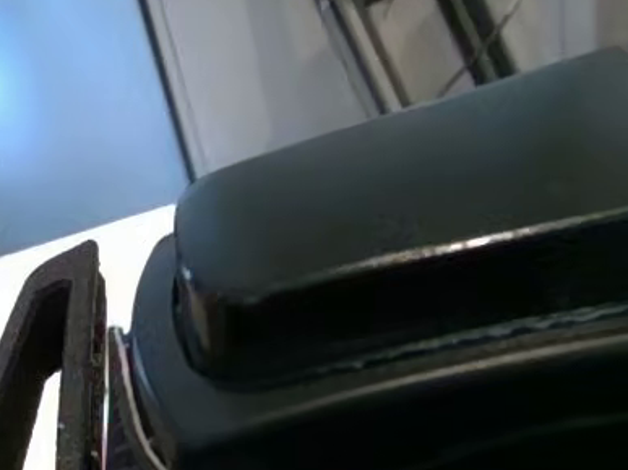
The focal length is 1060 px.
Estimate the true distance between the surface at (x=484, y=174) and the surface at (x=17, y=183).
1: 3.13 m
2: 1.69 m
2
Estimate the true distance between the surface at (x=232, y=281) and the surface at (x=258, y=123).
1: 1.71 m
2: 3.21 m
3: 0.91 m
1
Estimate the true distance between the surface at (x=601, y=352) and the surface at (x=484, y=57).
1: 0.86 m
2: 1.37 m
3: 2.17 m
2
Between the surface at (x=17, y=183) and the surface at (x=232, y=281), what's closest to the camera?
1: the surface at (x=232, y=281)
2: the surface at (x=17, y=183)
1
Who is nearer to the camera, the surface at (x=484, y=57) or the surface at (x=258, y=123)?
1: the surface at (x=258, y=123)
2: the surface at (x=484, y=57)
2
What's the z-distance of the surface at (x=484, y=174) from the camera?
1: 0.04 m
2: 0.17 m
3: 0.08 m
3
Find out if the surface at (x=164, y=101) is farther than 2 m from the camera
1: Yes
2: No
2
